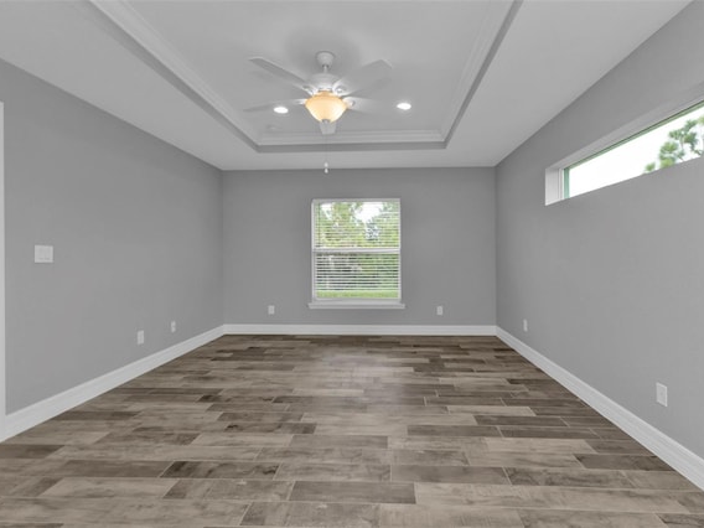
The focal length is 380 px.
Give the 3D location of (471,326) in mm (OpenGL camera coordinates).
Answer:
(1734, -904, -5495)

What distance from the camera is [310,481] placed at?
1.98m

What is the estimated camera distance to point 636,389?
2.37 meters

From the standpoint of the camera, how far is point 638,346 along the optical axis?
235 cm

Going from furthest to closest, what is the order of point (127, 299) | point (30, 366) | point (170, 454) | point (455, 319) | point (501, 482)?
point (455, 319)
point (127, 299)
point (30, 366)
point (170, 454)
point (501, 482)

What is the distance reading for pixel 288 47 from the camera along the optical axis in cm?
269

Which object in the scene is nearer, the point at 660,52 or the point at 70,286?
the point at 660,52

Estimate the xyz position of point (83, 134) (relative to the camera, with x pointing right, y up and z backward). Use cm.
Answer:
(-218, 105, -317)

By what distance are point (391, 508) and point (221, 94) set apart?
3.45 meters

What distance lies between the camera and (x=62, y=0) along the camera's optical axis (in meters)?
1.99

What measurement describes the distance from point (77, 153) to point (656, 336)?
4265 millimetres

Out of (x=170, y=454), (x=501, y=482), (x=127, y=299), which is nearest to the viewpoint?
(x=501, y=482)

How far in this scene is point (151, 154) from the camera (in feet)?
13.3

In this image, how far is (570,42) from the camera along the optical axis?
89.5 inches

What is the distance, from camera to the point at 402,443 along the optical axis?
236 centimetres

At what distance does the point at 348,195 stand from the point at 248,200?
4.93 ft

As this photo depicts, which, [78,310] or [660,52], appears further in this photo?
[78,310]

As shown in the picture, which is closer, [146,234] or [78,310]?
[78,310]

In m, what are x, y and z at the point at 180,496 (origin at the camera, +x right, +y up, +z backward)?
(-0.83, -1.13, -1.88)

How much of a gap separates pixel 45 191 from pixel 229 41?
5.61ft

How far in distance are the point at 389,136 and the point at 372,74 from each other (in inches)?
79.8

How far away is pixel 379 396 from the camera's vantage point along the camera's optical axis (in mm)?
3159

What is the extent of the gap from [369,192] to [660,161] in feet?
12.1
